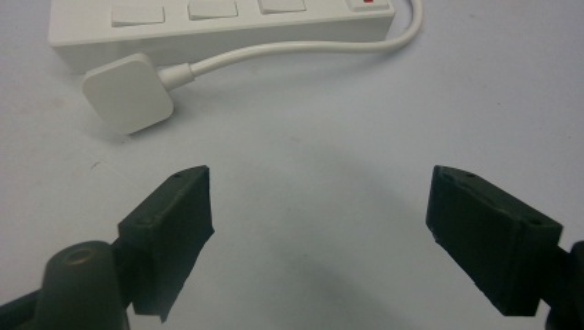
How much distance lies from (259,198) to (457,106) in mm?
148

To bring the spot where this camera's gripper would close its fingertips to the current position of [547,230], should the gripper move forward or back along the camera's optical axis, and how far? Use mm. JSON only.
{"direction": "back", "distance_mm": 49}

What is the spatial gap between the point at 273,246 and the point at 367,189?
6.3cm

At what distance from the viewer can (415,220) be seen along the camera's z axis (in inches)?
6.72

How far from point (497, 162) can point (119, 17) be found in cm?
24.9

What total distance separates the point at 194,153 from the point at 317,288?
0.330 ft

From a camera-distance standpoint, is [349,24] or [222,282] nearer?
[222,282]

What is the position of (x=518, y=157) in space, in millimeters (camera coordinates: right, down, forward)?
(147, -5, 193)

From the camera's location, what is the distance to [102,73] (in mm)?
145

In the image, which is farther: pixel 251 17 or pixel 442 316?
pixel 251 17

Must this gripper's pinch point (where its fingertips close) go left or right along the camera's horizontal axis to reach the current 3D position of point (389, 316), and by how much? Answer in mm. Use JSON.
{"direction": "right", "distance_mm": 41}

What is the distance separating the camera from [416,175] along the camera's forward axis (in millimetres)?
181

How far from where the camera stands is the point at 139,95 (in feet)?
0.516

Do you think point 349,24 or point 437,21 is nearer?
point 349,24

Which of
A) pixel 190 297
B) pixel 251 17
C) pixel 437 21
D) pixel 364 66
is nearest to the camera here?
pixel 190 297

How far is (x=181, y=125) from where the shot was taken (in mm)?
179

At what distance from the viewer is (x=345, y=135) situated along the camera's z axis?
0.186 metres

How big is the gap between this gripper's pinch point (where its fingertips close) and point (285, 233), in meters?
0.059

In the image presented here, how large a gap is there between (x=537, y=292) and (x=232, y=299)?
0.402ft

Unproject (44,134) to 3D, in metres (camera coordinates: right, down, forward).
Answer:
(-0.141, -0.017, 0.170)

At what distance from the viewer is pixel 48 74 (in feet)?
0.604

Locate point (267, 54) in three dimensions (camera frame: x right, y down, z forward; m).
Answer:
(-0.014, -0.064, 0.172)

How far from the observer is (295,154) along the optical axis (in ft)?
0.586

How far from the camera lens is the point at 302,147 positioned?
18.1cm

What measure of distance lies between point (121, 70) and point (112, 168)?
0.054m

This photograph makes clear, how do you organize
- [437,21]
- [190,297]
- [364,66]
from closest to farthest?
1. [190,297]
2. [364,66]
3. [437,21]

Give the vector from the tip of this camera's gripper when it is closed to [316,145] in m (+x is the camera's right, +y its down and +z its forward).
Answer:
(0.006, -0.018, 0.070)
